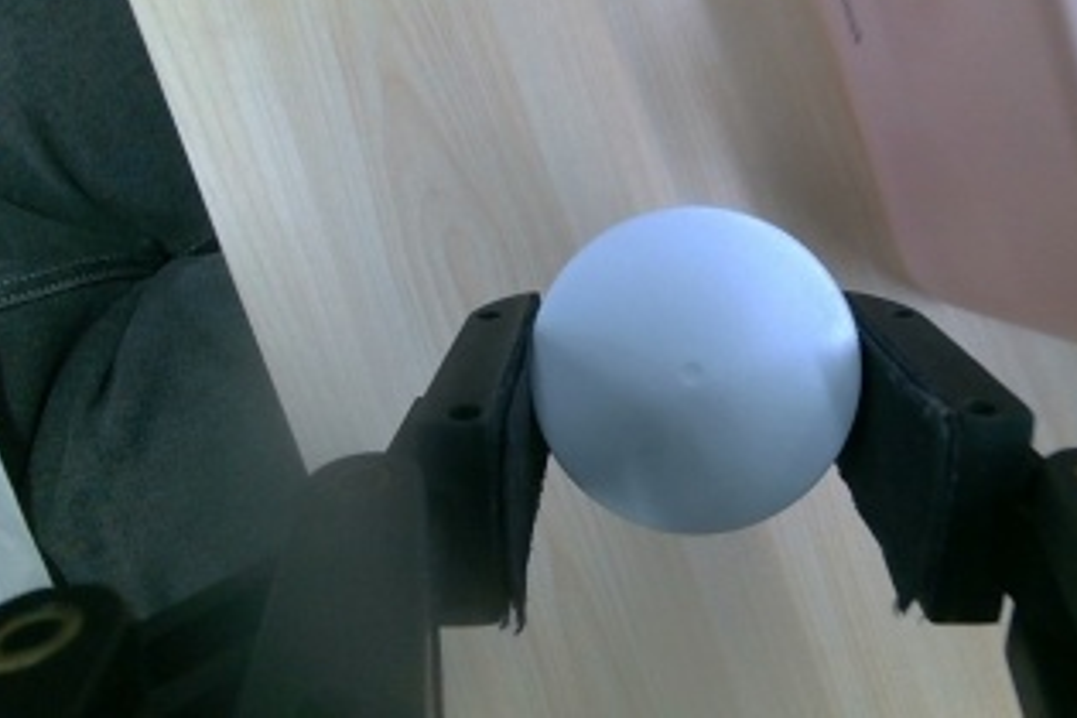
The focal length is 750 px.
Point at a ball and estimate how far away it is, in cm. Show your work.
Pixel: (692, 391)
Edge pixels: (697, 206), (697, 531)
Size in the image = 531 - 206 = 325 px
True size ~ 3.6 cm
Distance = focal length * true size / size in the image = 750 * 3.6 / 325 = 8.3 cm
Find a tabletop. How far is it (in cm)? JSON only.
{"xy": [411, 104], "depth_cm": 22.7}
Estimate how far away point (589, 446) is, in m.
0.081
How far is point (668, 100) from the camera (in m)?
0.221
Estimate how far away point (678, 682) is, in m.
0.239
